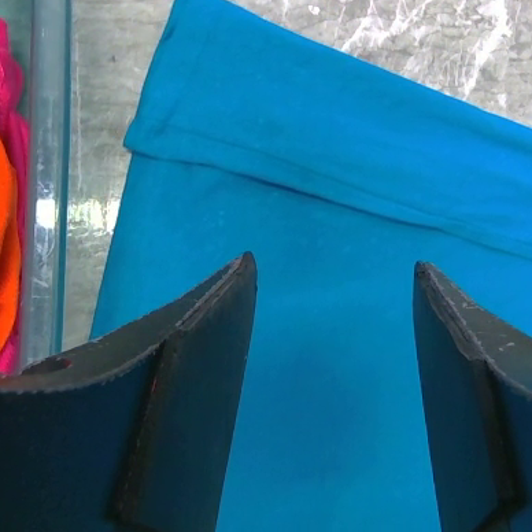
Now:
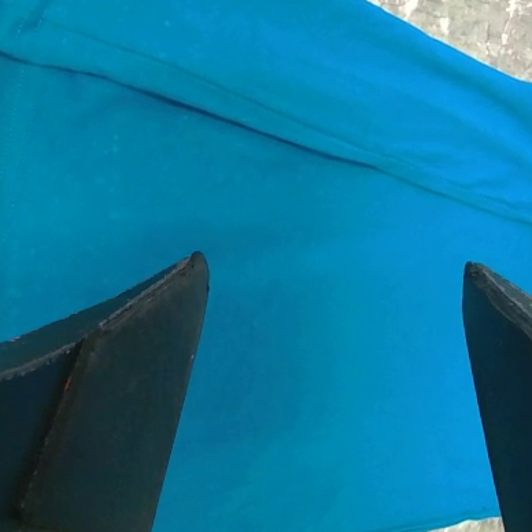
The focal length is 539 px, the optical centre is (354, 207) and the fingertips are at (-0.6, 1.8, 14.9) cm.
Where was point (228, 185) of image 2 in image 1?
[311, 249]
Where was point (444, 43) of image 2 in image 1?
[500, 115]
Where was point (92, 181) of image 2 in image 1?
[203, 249]
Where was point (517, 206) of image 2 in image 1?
out of view
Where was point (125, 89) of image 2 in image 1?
[228, 174]
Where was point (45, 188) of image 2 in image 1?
[168, 255]
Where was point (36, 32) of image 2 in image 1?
[164, 135]
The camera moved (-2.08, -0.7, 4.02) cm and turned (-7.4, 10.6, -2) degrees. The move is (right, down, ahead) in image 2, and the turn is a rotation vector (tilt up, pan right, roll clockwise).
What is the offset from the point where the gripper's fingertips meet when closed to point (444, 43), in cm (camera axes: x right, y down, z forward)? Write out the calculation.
In image 1: (500, 115)
Lens distortion: small
Corrected for the turn = (500, 115) rotated by (7.4, -10.6, 2) degrees = (404, 49)
Shift in x = 404 - 444 = -40 px
Pixels from centre = 404 - 354 = 50 px
Depth = (focal length * move right - pixels from centre * move ahead) / shift = (539 * (-2.08) - 50 * 4.02) / (-40) = (-1121.12 - 201) / (-40) = -1322.12 / (-40) = 33.1 cm
Right of the camera = (x - centre x) * depth / focal length = (444 - 354) * 33.1 / 539 = 5.5 cm
Down from the camera = (y - centre y) * depth / focal length = (43 - 207) * 33.1 / 539 = -10.1 cm
From the fingertips = (right, down, depth) - fingertips = (5.5, -10.1, 33.1) - (-0.6, 1.8, 14.9) = (6.1, -11.9, 18.2) cm
If I closed now, would that point be between the fingertips? no
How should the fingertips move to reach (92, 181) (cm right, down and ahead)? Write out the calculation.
In image 1: (203, 249)
Lens distortion: small
Corrected for the turn = (203, 249) rotated by (7.4, -10.6, 2) degrees = (88, 172)
Shift in y = 172 - 181 = -9 px, too small to triangulate
Estimated depth: about 24.7 cm
Right of the camera = (x - centre x) * depth / focal length = (92 - 354) * 24.7 / 539 = -12.0 cm
Down from the camera = (y - centre y) * depth / focal length = (181 - 207) * 24.7 / 539 = -1.2 cm
From the fingertips = (right, down, depth) - fingertips = (-12.0, -1.2, 24.7) - (-0.6, 1.8, 14.9) = (-11.4, -3.0, 9.8) cm
If I closed now, would that point be between the fingertips? no
